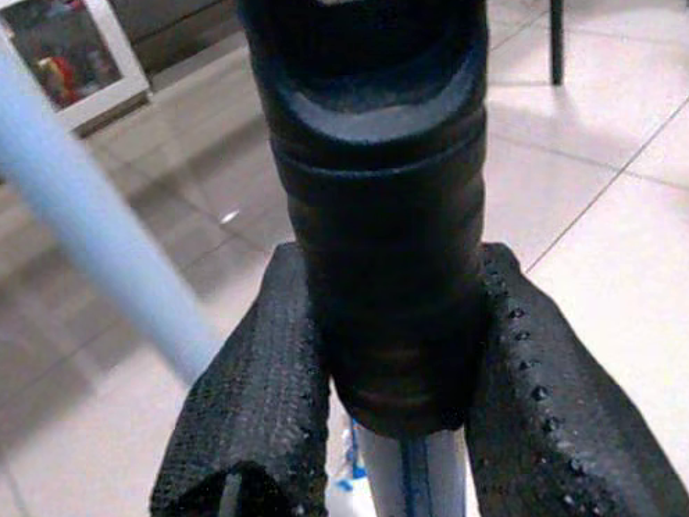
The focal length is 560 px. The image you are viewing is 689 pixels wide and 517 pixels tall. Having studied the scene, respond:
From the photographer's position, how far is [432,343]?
0.235 feet

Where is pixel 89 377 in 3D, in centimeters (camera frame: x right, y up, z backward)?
(-42.6, -19.8, -95.5)

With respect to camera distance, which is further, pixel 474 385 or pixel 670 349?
pixel 670 349

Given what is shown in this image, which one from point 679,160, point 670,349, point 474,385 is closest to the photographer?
point 474,385

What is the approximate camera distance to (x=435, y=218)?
0.198ft

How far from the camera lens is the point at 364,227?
6.0 cm

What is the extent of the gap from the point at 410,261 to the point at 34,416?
1.032 m

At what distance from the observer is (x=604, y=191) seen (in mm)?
982

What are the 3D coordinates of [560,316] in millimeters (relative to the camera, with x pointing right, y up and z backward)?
(32, -8, -82)

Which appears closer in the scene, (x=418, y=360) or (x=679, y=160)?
(x=418, y=360)

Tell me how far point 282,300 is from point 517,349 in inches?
1.22

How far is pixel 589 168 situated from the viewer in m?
1.033

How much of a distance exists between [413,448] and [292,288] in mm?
32

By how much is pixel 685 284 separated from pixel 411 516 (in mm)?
851

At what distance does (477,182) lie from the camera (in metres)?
0.064

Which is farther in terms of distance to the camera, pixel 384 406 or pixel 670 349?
pixel 670 349

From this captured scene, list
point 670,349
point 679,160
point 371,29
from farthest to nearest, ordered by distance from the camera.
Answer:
point 679,160 → point 670,349 → point 371,29

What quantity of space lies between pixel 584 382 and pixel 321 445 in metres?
0.031

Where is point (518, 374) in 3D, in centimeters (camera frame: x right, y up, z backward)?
(2.1, -1.4, -6.7)

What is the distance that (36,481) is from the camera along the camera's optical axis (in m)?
0.841

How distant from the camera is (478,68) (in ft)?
0.195

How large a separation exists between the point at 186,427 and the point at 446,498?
6.2cm

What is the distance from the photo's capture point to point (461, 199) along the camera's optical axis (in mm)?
61
